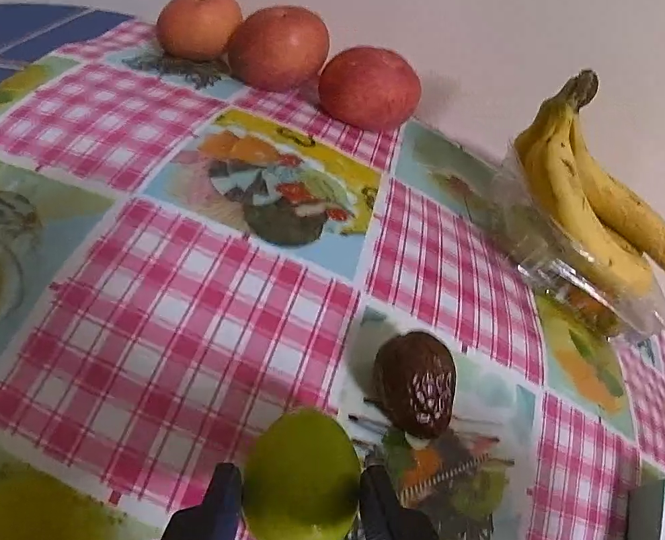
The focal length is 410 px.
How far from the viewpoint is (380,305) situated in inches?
7.90

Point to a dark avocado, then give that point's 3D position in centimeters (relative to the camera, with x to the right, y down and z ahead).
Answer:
(415, 389), at (3.2, 4.5, 15.2)

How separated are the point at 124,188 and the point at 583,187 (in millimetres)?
299

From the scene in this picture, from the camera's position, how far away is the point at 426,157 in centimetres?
33.9

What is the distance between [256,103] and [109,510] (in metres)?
0.276

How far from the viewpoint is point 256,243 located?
196 millimetres

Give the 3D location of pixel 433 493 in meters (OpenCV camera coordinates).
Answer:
(0.045, 0.093, 0.154)

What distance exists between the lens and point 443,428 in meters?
0.159

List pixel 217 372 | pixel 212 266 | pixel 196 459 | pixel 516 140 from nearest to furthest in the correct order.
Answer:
pixel 196 459 < pixel 217 372 < pixel 212 266 < pixel 516 140

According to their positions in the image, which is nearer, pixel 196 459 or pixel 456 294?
pixel 196 459

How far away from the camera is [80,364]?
130 mm

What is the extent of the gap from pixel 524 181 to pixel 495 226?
4.6cm

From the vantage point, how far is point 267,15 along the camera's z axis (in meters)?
0.276

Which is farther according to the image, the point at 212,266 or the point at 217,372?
the point at 212,266

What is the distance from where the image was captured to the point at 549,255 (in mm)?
262

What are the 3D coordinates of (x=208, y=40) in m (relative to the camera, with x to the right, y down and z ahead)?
(-0.091, -0.192, 0.287)

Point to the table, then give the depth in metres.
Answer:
[181, 296], 0.164 metres

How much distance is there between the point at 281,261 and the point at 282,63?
0.178 meters

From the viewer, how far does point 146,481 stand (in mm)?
115

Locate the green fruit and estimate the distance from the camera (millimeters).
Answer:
[300, 485], 104 millimeters
